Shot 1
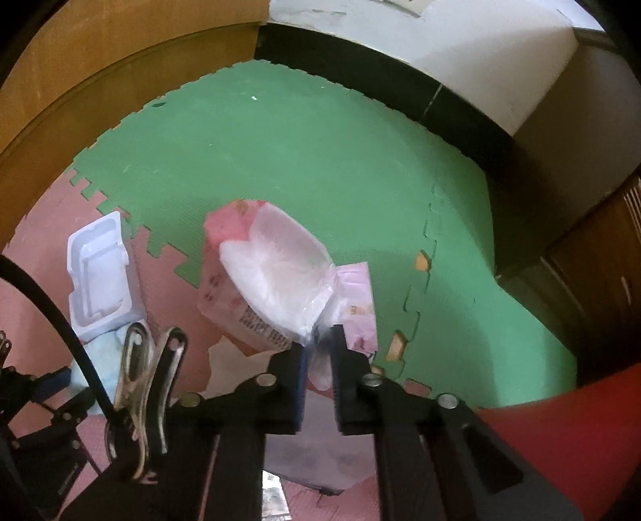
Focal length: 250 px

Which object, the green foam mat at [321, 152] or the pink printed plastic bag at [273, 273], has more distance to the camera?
the green foam mat
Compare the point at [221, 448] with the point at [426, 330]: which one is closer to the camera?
the point at [221, 448]
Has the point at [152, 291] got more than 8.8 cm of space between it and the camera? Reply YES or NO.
YES
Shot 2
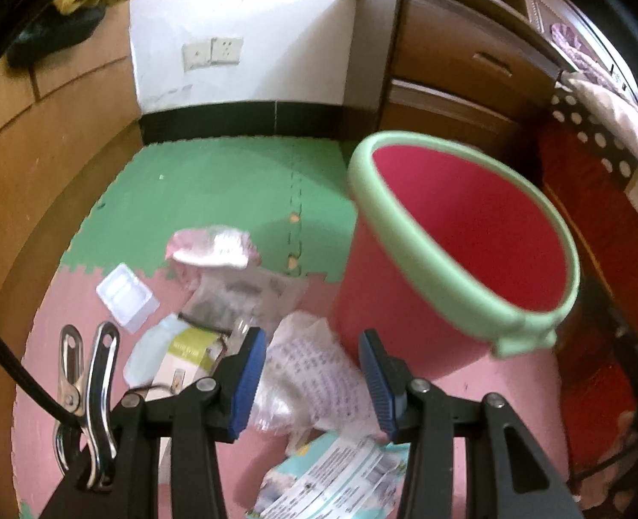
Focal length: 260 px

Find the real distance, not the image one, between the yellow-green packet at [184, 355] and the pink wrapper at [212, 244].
around 13.9 cm
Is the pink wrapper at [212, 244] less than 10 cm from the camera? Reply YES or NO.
NO
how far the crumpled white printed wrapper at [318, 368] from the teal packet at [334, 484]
around 13.5 cm
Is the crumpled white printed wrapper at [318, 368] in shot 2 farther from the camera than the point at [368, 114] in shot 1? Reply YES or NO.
NO
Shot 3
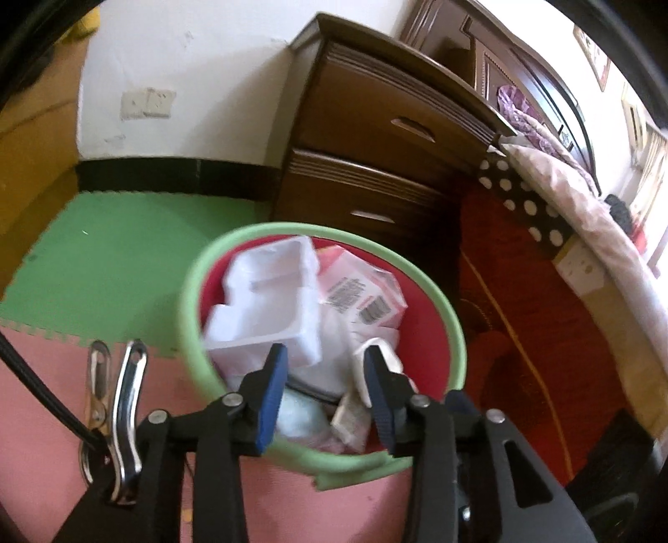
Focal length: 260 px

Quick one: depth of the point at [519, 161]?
around 32.5 cm
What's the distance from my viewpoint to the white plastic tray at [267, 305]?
around 19.0 cm
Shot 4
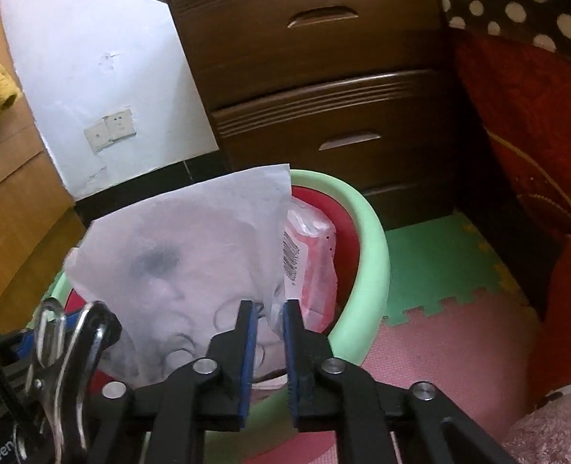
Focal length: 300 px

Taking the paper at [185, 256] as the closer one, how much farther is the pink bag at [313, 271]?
around 7.9 cm
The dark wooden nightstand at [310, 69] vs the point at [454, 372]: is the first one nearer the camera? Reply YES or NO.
NO
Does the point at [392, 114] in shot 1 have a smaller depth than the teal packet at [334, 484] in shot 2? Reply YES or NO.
NO
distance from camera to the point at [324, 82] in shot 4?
around 38.8 cm
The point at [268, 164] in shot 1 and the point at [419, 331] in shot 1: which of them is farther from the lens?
the point at [268, 164] in shot 1
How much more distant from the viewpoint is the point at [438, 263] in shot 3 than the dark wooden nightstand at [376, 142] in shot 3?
around 21.6 cm
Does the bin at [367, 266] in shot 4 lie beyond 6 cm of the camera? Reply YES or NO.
YES
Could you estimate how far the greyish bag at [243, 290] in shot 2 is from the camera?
around 34.5 cm
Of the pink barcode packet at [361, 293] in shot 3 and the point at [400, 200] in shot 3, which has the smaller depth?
the pink barcode packet at [361, 293] in shot 3
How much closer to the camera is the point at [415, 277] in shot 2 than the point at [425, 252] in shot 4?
34.0 cm
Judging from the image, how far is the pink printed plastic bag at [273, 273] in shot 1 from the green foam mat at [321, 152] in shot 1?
around 27.0 cm
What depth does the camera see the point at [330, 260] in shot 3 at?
around 25.1 cm
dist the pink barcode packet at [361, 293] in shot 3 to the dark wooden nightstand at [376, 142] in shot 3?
around 28.1 cm
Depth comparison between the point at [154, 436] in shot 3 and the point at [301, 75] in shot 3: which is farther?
the point at [301, 75] in shot 3
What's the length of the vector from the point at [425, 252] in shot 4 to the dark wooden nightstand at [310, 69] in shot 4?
around 35.6 cm
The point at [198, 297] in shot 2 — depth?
around 32.8 cm
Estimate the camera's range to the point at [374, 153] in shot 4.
around 45.6 cm
